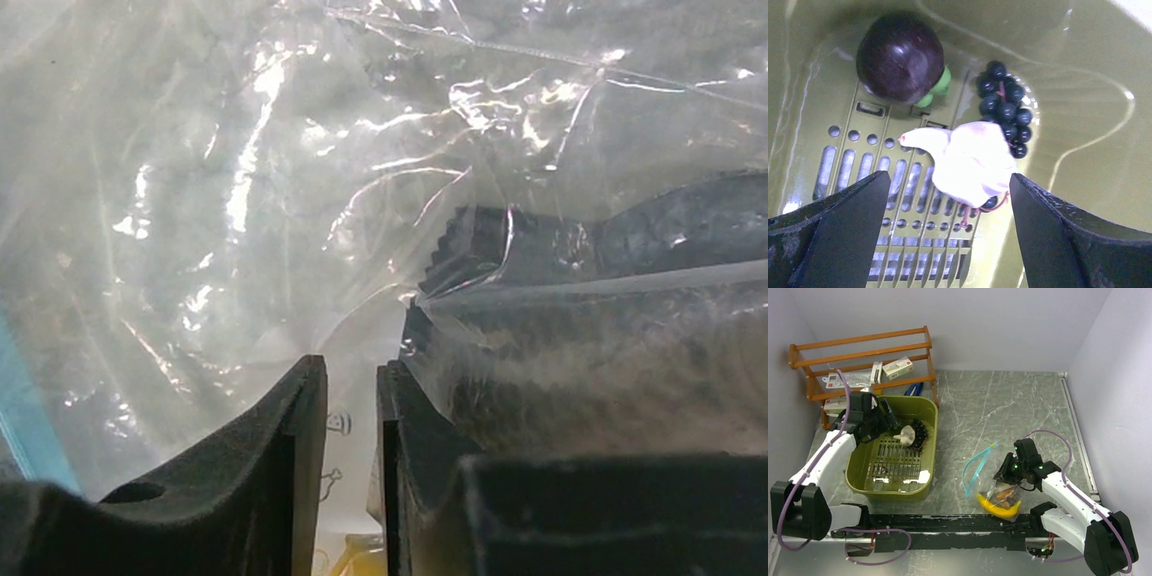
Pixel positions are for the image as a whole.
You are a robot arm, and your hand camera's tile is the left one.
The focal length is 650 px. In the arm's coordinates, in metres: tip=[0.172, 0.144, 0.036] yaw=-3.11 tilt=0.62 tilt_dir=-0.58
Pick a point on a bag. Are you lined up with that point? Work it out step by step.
Bag: at (328, 160)
Spot straight below the gripper: (389, 334)
Gap right in the picture ≈ -0.024 m
Gap up in the picture ≈ 0.038 m
Picture right, in the arm's axes = (cos(yaw), sin(yaw)) = (cos(-3.11), sin(-3.11)) = (-1.000, -0.032)
Picture up, in the arm's axes = (-sin(yaw), cos(yaw)) = (0.032, -1.000)
Move = gap right × picture right + gap up × picture up = -0.024 × (-1.000, -0.032) + 0.038 × (0.032, -1.000) = (0.025, -0.037) m
Target = tip + move = (0.172, 0.144) + (0.025, -0.037) = (0.197, 0.107) m
Distance to move = √(0.025² + (-0.037)²) = 0.045 m
Lined up (within 0.02 m)? 0.045 ≥ 0.02, so no
